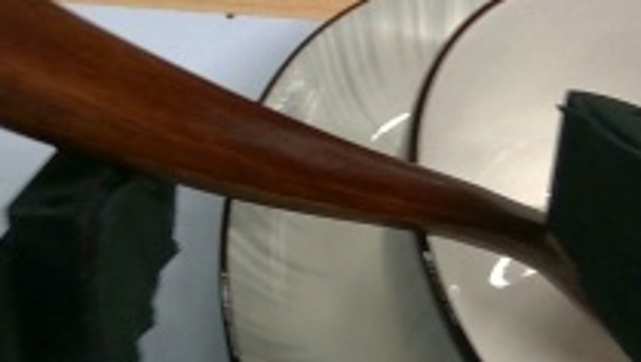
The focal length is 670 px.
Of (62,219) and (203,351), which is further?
(203,351)

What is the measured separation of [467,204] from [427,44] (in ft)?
0.343

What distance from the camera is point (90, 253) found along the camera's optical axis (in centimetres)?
6.7

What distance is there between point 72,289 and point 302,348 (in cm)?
7.7

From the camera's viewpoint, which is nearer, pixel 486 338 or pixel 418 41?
pixel 486 338

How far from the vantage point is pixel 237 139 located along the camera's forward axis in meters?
0.071

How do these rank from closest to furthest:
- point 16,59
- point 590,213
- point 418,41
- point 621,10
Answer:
1. point 16,59
2. point 590,213
3. point 621,10
4. point 418,41

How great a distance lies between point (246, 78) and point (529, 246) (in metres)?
0.117

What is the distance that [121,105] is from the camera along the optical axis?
6.4 centimetres

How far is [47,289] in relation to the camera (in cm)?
6.8

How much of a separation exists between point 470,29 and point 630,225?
0.053 m

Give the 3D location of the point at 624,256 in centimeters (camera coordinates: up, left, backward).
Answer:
(-0.9, -3.6, -8.1)

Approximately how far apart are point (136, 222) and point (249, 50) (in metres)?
0.132

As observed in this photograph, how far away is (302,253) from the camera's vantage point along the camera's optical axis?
149 millimetres

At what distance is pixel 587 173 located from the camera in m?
0.086

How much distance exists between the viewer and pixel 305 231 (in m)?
0.151

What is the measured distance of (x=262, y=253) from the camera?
0.140m

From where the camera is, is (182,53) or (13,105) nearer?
(13,105)

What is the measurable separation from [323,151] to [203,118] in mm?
15

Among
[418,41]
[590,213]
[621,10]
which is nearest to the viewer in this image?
[590,213]

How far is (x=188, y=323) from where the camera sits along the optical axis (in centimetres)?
15.6

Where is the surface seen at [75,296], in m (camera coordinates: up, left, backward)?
(-0.012, 0.025, -0.068)

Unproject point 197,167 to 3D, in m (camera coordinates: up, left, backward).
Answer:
(0.002, 0.013, -0.071)
